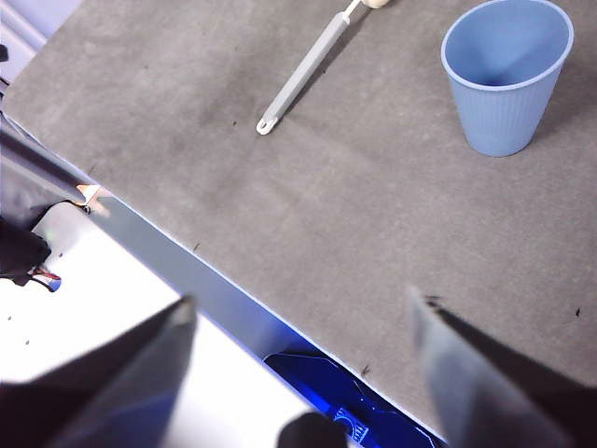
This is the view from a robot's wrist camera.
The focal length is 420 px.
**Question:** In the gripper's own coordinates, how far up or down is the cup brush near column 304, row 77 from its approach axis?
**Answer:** 5.4 centimetres up.

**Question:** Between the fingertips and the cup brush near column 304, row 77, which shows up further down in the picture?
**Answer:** The fingertips.

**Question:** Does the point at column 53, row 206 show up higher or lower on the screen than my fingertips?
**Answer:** Higher.

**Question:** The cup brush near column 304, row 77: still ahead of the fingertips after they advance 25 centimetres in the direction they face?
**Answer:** Yes.

